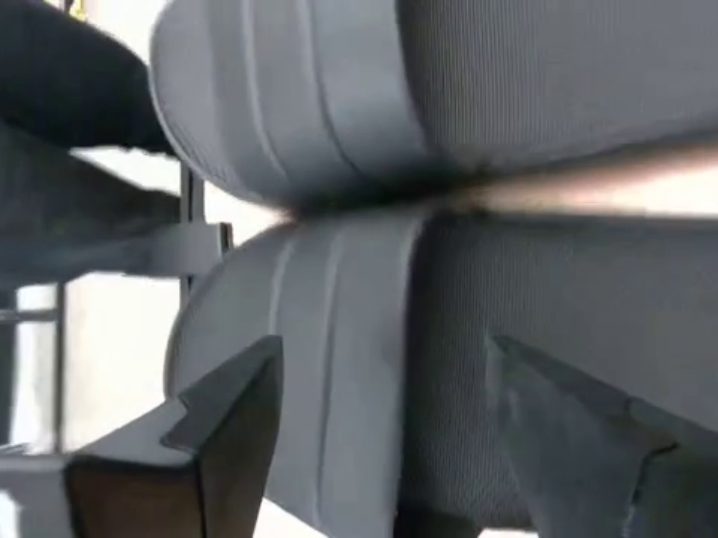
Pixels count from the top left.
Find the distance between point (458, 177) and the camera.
~6 in.

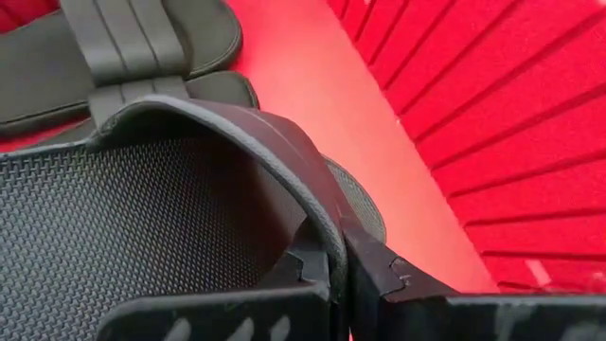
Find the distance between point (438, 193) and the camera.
~12 in.

